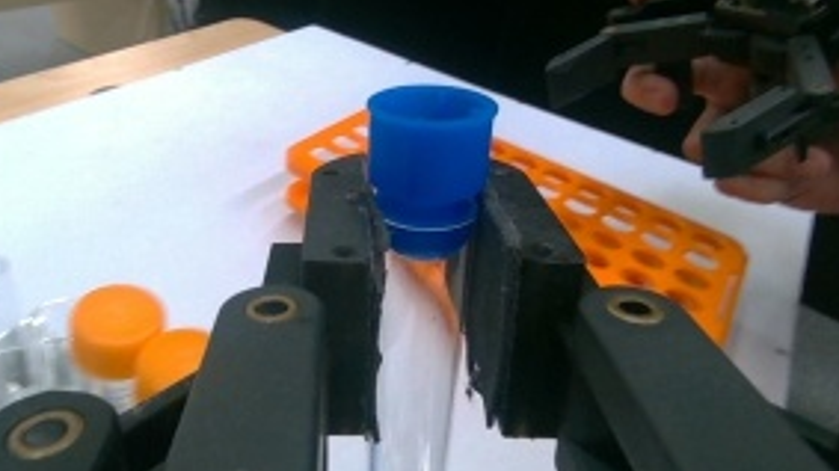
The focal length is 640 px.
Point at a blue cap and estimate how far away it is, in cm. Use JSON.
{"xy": [455, 143], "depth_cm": 8.9}
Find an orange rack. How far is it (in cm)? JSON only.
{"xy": [650, 250], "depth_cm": 33.8}
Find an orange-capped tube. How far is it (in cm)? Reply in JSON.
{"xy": [170, 356], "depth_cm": 13.6}
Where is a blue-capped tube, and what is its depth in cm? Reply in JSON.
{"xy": [413, 404], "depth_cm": 9.8}
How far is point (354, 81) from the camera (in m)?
0.595
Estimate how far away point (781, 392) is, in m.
0.328
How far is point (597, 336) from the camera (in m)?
0.068
